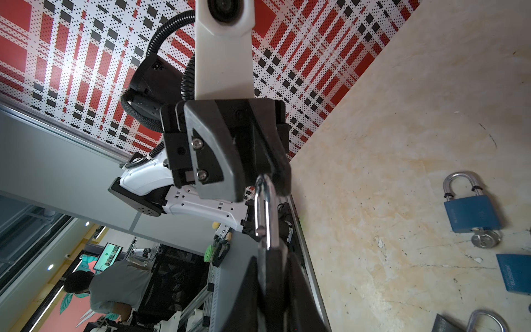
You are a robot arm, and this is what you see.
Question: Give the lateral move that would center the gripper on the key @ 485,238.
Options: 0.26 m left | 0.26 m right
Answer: 0.26 m right

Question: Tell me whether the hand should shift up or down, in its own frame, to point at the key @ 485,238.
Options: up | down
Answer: down

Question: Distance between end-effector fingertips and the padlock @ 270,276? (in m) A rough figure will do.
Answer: 0.03 m

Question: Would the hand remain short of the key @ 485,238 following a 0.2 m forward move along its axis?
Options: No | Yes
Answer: No

